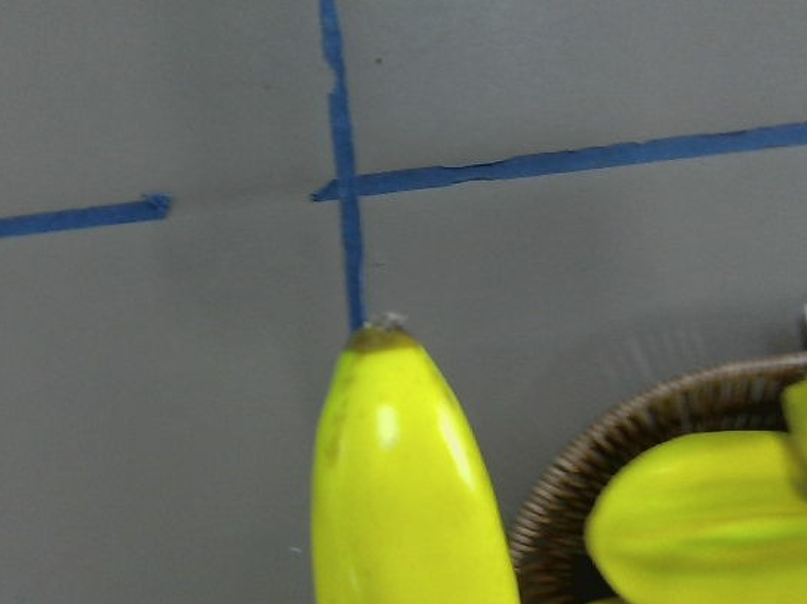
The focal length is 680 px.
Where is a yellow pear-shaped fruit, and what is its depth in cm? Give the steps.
Position in the image: (415, 579)
Edge pixels: (313, 512), (493, 497)
Size in pixels = sqrt((493 - 313)**2 + (512 - 497)**2) = 181 px
Physical size ~ 3.6 cm
Depth = focal length * physical size / size in pixels = 680 * 3.6 / 181 = 13.5 cm
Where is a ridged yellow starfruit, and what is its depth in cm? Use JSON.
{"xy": [711, 532], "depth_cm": 23.9}
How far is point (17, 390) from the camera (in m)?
0.34
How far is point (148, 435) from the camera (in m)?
0.34
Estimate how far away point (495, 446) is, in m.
0.31
